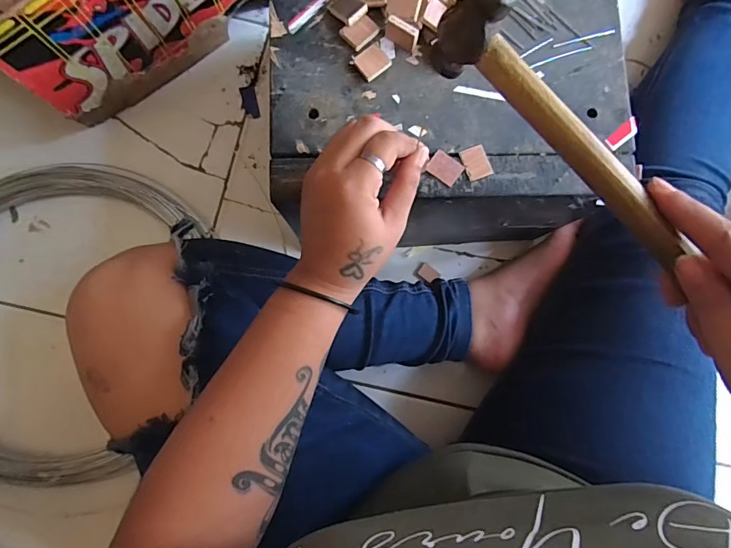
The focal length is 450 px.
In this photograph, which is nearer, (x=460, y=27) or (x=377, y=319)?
(x=460, y=27)

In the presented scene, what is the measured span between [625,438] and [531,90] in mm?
306

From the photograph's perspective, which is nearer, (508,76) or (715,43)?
(508,76)

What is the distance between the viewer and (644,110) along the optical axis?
0.488 meters

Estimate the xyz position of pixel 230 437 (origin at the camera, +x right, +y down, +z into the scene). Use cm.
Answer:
(-7.9, 9.6, 26.8)

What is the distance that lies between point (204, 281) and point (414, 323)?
0.203 metres

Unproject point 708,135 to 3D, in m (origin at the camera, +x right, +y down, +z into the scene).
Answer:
(0.371, -0.149, 0.464)

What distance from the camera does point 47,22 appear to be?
40.5 cm

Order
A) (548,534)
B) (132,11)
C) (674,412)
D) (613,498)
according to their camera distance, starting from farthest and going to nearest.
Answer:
1. (132,11)
2. (674,412)
3. (613,498)
4. (548,534)

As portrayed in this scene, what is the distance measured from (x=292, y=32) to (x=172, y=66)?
0.851ft

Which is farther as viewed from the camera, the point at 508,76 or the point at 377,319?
the point at 377,319

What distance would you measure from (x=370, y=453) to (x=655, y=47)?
2.023ft

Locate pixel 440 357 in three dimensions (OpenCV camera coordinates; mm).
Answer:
(80, 89, 468)

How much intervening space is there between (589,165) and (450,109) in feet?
0.506

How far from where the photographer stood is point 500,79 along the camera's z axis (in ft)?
0.683

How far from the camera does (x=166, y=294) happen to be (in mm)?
369

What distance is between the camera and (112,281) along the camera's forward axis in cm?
37.6

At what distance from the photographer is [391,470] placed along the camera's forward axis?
365 millimetres

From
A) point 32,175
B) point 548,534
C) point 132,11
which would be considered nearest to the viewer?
point 548,534

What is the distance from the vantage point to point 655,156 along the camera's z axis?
46.1 cm

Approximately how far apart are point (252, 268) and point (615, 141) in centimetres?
31.6

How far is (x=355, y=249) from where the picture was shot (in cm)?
28.3

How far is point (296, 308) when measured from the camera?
11.63 inches
